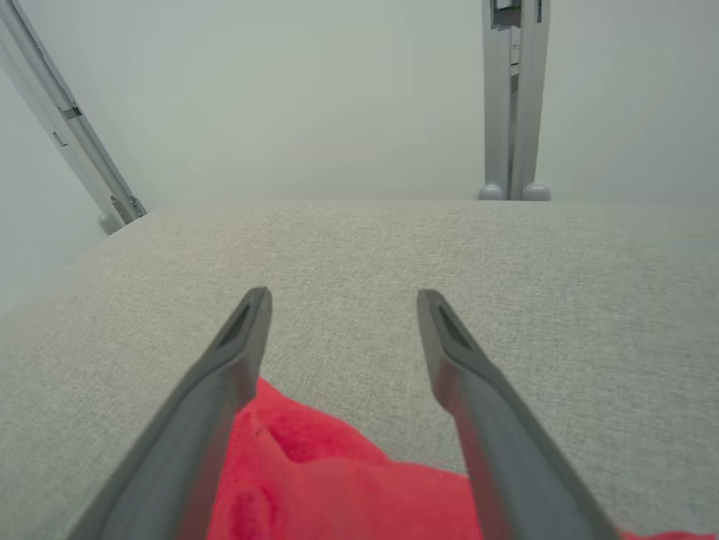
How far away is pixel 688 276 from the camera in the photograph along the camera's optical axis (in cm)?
23.3

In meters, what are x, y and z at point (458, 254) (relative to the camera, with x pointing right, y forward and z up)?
(0.076, 0.291, 0.012)

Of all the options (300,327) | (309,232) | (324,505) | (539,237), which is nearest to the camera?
(324,505)

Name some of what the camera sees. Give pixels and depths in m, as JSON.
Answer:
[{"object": "slanted post", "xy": [68, 127], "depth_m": 0.817}, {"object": "upright post", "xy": [514, 97], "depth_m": 0.545}]

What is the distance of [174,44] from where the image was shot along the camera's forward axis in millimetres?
663

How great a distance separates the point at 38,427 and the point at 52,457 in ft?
0.12

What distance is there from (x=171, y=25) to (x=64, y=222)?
0.57m

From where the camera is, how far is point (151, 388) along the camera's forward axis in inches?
9.76

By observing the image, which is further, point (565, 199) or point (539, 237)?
point (565, 199)

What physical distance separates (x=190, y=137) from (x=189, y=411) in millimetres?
870

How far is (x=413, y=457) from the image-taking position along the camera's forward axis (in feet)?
0.59

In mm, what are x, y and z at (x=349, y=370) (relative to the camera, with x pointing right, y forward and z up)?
(-6, 224, -61)

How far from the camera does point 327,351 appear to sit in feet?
0.78

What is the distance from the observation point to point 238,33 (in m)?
0.61

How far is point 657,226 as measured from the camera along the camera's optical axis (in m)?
0.28

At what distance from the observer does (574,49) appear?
483 mm

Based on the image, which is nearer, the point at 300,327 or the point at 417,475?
the point at 417,475

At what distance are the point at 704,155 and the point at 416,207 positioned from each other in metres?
0.42
